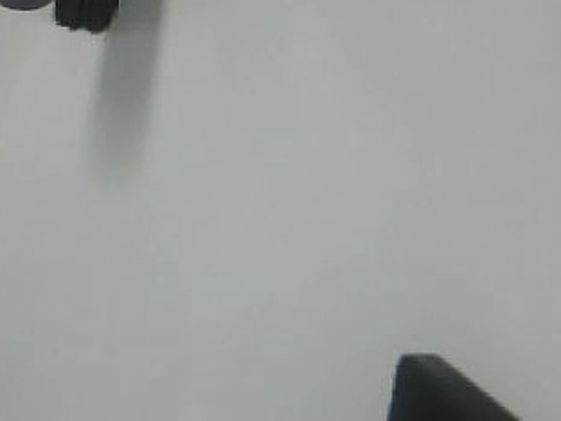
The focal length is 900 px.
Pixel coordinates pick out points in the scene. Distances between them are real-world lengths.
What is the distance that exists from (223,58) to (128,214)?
5.14 inches

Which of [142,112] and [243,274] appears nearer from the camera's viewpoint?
[243,274]

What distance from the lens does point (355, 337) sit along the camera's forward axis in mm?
416

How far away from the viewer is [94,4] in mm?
510

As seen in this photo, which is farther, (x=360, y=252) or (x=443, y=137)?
(x=443, y=137)

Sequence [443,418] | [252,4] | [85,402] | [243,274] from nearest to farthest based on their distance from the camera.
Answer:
[443,418]
[85,402]
[243,274]
[252,4]

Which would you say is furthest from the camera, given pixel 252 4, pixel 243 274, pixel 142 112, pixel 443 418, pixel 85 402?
pixel 252 4

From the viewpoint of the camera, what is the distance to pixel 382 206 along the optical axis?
469 mm

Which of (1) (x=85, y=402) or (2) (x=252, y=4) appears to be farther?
(2) (x=252, y=4)

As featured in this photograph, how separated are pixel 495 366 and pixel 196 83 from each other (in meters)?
0.217

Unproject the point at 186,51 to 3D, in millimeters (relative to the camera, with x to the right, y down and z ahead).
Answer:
(-55, -93, 519)

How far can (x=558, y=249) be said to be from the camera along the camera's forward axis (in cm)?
47.0

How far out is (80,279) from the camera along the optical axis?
409 millimetres

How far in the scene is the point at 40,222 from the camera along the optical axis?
0.425 m

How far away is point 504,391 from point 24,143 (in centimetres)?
26.0

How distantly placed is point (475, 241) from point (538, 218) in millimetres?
41

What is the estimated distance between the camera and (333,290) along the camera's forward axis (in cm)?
43.0

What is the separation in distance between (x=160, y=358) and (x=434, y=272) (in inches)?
5.58

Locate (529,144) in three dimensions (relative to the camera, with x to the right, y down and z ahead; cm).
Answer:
(13.5, -3.6, 51.5)

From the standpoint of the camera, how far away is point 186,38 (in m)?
0.525

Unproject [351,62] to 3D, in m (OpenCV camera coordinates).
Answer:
(0.041, -0.087, 0.536)

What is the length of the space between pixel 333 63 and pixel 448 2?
103 mm

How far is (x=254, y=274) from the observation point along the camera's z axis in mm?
428
